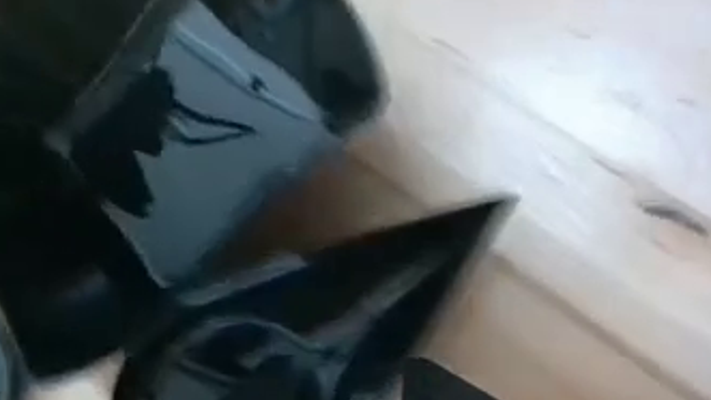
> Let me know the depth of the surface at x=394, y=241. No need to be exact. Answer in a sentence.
The distance between the lens and the surface at x=394, y=241 is 133 mm.
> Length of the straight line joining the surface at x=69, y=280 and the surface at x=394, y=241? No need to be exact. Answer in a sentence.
The distance from the surface at x=69, y=280 to the surface at x=394, y=241 is 68 mm.
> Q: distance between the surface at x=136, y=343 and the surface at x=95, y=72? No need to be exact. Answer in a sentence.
Between the surface at x=136, y=343 and the surface at x=95, y=72, the distance is 64 mm.
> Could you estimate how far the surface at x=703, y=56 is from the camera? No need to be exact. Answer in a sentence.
The surface at x=703, y=56 lies at roughly 134 mm from the camera.
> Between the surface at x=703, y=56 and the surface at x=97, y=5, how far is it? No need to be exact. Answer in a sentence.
The vector from the surface at x=97, y=5 to the surface at x=703, y=56 has a length of 119 mm.
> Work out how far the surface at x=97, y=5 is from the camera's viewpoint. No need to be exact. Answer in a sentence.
The surface at x=97, y=5 sits 150 mm from the camera.
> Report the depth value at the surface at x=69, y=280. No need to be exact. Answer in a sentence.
Seen from the camera, the surface at x=69, y=280 lies at a depth of 141 mm.
